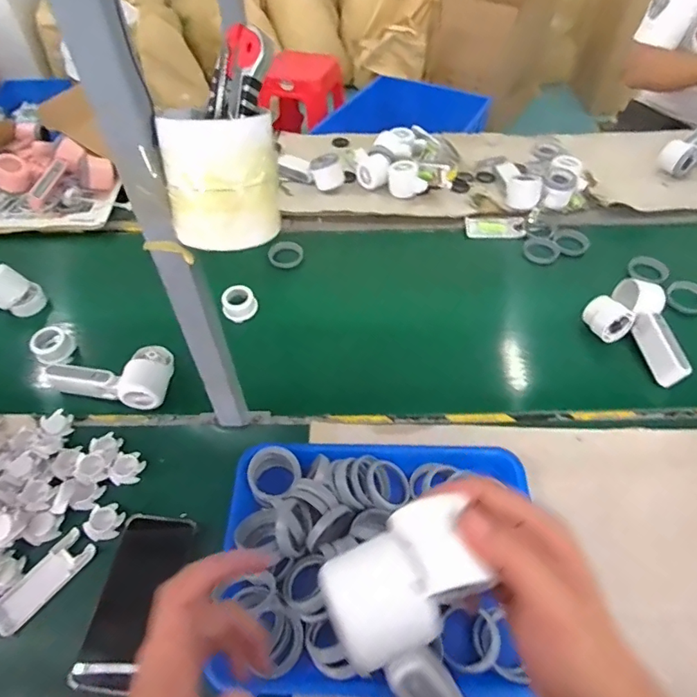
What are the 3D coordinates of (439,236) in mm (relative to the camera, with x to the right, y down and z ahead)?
(176, -218, 949)

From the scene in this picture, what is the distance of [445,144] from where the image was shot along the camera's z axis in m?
1.127

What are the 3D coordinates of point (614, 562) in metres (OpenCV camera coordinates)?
(0.302, 0.244, 0.556)

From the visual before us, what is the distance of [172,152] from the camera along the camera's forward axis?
0.338m

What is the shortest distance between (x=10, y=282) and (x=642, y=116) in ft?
6.216

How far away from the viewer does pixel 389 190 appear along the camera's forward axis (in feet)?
3.290

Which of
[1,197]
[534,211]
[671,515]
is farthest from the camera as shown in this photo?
[1,197]

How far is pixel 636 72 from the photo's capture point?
1581 millimetres

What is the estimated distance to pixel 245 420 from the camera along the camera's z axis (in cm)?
66.0

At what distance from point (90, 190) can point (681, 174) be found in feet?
4.129

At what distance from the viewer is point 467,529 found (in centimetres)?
25.6

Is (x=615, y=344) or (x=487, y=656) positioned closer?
(x=487, y=656)

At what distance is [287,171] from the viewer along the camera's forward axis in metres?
1.066

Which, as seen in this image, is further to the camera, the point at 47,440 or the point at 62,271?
the point at 62,271

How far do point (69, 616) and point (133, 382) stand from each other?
0.927ft

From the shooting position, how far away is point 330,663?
0.461m

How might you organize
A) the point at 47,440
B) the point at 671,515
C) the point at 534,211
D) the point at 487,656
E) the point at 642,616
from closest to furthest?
the point at 487,656, the point at 642,616, the point at 671,515, the point at 47,440, the point at 534,211

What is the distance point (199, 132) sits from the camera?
0.326 m

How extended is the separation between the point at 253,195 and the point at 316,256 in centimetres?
57.5

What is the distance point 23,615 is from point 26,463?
0.567 feet

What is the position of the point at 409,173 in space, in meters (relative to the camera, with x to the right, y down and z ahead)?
(0.120, -0.347, 0.968)

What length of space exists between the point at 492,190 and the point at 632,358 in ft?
1.471
